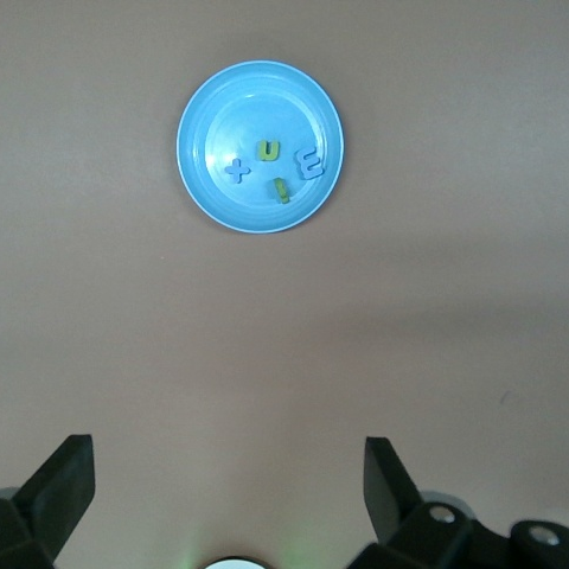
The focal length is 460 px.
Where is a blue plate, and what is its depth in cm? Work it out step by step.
Pixel: (260, 135)
Edge pixels: (260, 61), (260, 232)
Size in pixels = 232 - 61 = 171 px
Real size ≈ 19.8 cm
Distance = focal length × real size / size in pixels = 460 × 19.8 / 171 = 53.3 cm
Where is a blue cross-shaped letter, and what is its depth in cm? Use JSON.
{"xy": [236, 171], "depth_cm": 56.8}
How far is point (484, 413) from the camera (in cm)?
62.8
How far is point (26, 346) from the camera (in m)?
0.636
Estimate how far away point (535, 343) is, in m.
0.605
